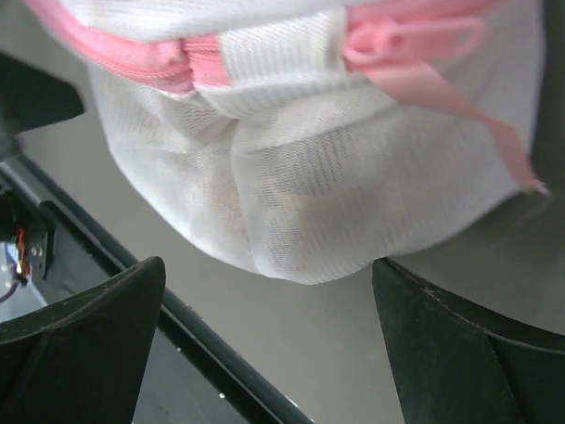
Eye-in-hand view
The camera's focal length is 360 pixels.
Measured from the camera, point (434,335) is 9.3 centimeters away.
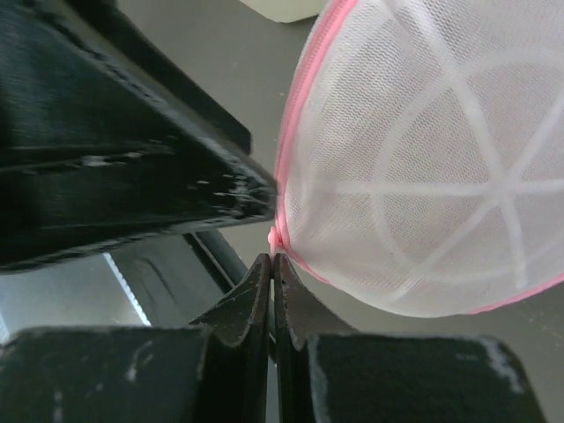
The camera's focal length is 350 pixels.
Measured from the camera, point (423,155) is 13.0 centimeters away.
